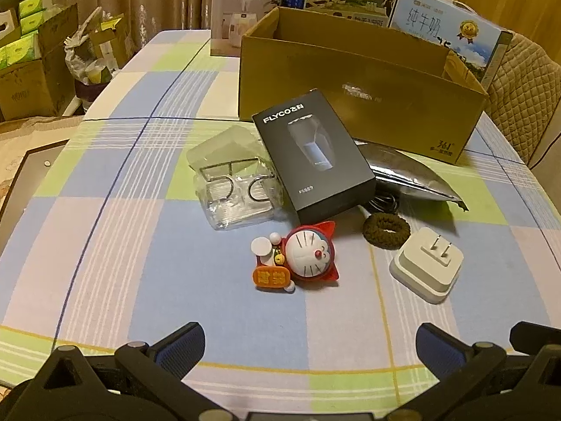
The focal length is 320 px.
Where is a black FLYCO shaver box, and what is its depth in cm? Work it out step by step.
Position in the image: (325, 175)
Edges: (276, 173), (353, 139)
Span in pixels = √((353 - 276)² + (173 - 139)²) = 84 px
Actual span ≈ 7.9 cm
Distance = focal length × actual span / span in pixels = 320 × 7.9 / 84 = 30.1 cm
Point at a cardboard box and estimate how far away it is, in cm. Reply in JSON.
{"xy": [400, 91], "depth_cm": 37.1}
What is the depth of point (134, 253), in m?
0.274
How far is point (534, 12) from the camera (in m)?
0.594
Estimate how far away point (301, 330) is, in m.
0.259
